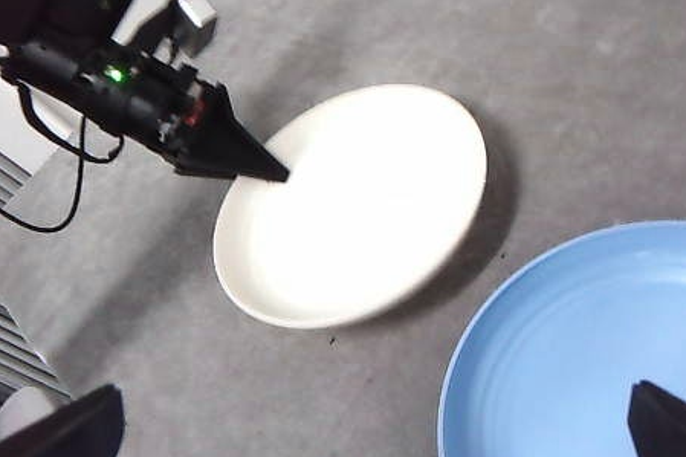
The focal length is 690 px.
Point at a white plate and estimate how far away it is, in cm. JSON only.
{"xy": [324, 248], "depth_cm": 47.1}
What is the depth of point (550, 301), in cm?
36.4
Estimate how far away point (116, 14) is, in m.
0.44
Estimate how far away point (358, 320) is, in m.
0.40
